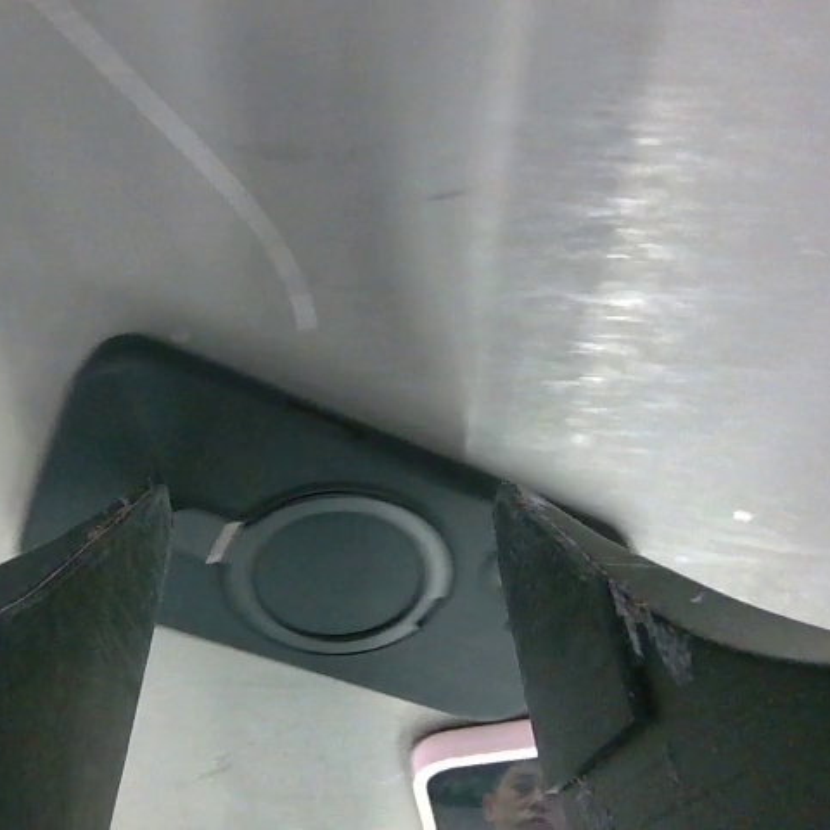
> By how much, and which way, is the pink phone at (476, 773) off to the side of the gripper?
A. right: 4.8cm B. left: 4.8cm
A. right: 4.8cm
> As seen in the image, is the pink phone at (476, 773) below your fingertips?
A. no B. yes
B. yes
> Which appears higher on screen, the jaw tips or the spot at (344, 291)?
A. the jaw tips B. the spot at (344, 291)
B. the spot at (344, 291)
